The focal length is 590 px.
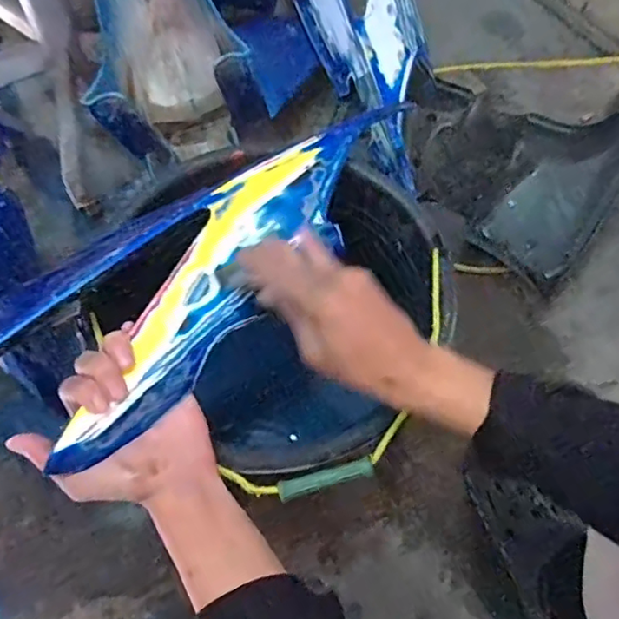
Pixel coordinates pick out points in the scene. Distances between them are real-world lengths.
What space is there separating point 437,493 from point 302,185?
40.0cm

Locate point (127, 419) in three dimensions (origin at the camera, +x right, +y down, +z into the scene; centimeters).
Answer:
(-13.0, 7.9, 42.5)

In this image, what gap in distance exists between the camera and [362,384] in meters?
0.422

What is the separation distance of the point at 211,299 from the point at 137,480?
145mm

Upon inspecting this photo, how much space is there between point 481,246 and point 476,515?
1.179 ft

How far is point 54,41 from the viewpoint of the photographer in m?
0.860

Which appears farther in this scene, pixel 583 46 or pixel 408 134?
pixel 583 46

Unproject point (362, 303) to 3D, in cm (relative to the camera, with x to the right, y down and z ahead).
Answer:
(3.8, -0.4, 42.0)

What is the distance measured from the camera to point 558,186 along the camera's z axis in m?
0.785

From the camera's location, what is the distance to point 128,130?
0.782 m

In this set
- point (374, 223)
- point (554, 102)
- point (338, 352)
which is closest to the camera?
point (338, 352)

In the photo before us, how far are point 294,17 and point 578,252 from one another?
57.5 cm

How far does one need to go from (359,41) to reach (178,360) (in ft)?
1.960

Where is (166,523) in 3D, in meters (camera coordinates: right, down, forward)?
(-0.099, 0.148, 0.408)

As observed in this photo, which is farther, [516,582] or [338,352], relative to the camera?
[516,582]

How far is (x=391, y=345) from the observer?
41.9cm

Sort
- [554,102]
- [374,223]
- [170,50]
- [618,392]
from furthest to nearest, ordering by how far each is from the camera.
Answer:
[554,102], [170,50], [618,392], [374,223]

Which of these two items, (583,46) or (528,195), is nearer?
(528,195)

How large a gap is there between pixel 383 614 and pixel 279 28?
856mm

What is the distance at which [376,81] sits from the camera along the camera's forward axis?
81.0 centimetres

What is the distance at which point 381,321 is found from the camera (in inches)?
16.62

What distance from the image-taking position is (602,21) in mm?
998

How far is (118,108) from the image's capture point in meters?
0.769
